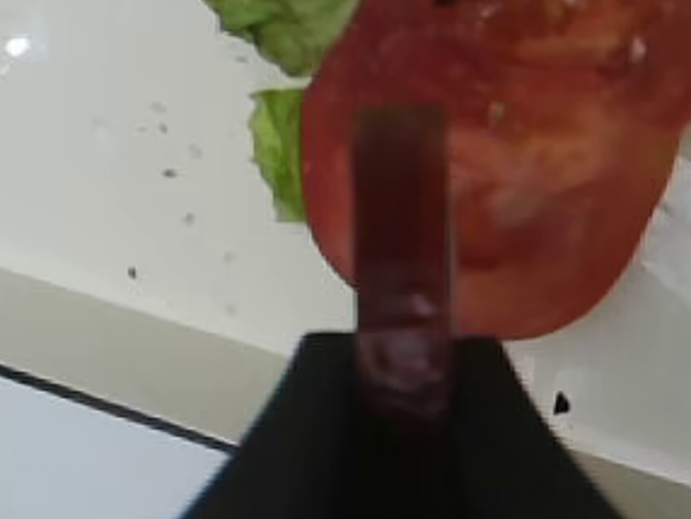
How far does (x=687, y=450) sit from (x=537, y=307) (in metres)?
0.048

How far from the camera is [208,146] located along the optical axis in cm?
24.9

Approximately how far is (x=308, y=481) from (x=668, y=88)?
121 millimetres

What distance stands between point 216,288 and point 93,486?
0.203ft

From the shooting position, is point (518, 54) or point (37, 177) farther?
point (37, 177)

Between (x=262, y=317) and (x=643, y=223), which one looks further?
(x=262, y=317)

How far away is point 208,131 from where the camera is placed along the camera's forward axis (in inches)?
9.76

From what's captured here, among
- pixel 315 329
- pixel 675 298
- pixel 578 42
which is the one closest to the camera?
pixel 578 42

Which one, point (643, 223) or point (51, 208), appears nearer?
point (643, 223)

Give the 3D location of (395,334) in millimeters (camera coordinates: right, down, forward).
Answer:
(4, 6, 99)

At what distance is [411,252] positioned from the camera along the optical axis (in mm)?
99

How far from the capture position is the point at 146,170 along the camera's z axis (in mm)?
256

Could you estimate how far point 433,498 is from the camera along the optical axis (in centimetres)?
8.9

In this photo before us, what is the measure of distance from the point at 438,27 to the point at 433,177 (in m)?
0.093

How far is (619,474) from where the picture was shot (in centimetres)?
23.8

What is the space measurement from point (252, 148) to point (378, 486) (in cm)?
16.2

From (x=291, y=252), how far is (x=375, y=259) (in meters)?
0.151

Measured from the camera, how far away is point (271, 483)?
0.091 m

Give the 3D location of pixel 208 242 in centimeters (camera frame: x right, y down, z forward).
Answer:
(-2.9, -0.4, 25.6)

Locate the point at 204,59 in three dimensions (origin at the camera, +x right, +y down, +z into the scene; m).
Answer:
(-0.029, -0.041, 0.243)

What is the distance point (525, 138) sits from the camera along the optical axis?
0.194 metres

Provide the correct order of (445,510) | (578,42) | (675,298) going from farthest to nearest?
1. (675,298)
2. (578,42)
3. (445,510)

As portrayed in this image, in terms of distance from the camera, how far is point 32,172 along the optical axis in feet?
0.874
